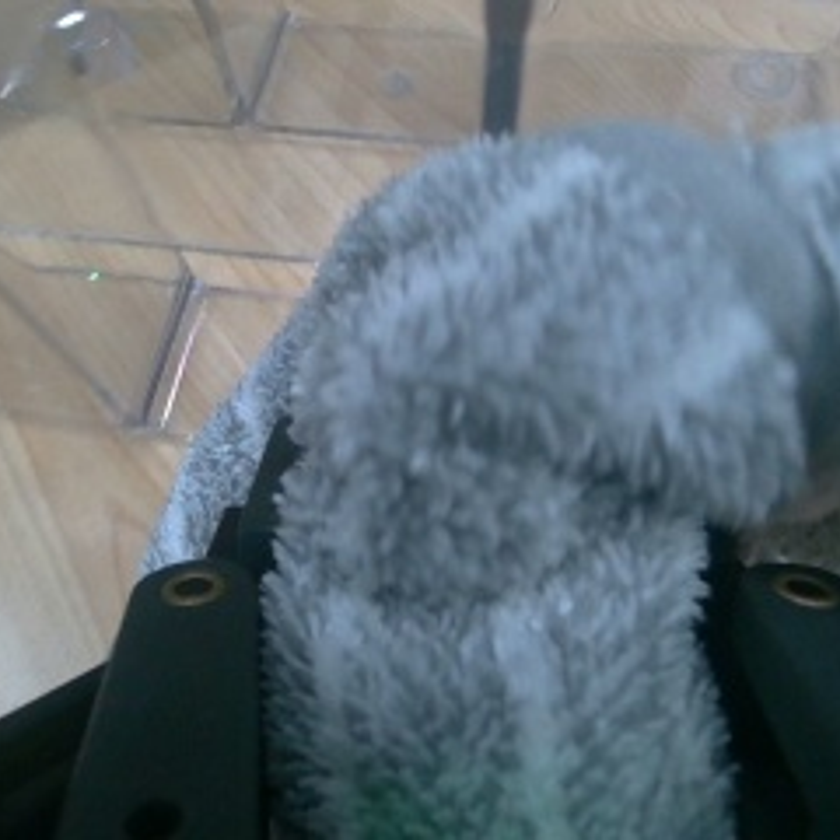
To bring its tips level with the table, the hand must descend 2.2 inches.
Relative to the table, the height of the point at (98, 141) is 0.0 inches.
